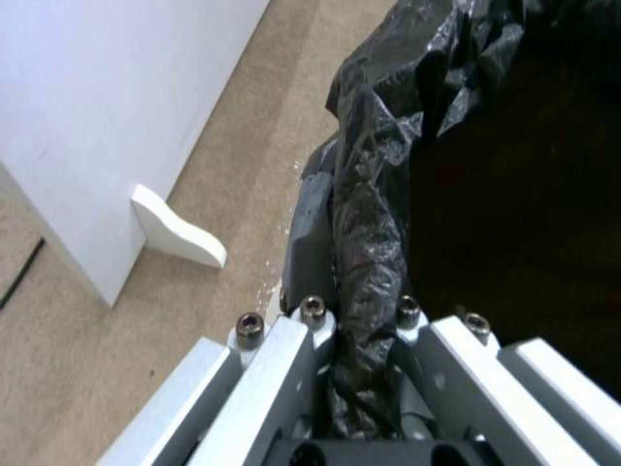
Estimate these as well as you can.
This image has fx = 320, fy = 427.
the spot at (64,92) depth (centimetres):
33.8
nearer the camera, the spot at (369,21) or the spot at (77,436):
spot at (77,436)
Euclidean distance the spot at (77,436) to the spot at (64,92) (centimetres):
33.9
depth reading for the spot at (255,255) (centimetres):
58.3
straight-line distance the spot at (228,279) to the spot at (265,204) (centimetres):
13.9
